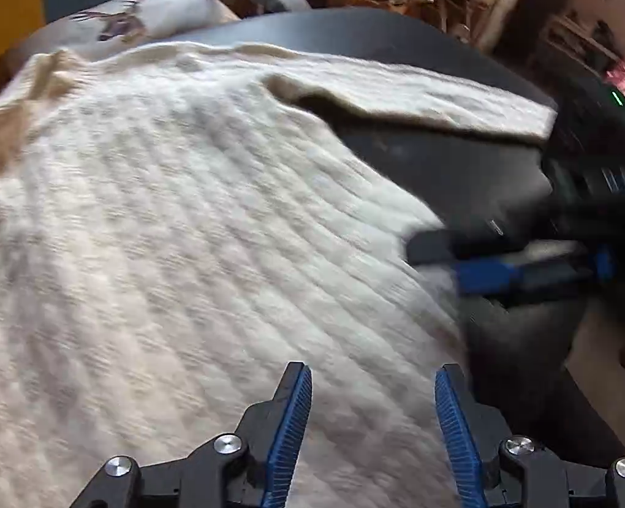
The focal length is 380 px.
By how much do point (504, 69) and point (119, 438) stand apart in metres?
0.64

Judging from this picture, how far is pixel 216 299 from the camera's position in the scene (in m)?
0.19

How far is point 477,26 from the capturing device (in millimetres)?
1416

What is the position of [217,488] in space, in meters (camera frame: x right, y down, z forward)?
(-0.021, 0.048, 0.066)

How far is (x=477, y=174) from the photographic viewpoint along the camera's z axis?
0.986 ft

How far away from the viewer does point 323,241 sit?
22.0 cm

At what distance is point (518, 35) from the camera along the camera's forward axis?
1856mm

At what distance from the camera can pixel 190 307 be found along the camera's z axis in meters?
0.19

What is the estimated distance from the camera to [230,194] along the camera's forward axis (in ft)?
0.78

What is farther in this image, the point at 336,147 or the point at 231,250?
the point at 336,147

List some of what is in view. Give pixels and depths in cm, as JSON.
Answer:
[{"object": "deer pillow", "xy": [140, 13], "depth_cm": 59.2}, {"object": "cream knitted sweater", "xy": [157, 222], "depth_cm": 21.1}]

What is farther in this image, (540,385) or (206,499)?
(540,385)

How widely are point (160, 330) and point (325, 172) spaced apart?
0.15m

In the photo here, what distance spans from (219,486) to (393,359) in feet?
0.41

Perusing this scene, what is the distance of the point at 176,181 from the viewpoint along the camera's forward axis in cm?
23.4

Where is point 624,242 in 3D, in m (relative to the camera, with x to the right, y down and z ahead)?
(0.133, -0.007, 0.122)

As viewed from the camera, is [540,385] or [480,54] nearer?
[540,385]

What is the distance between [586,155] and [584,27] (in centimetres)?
258.6
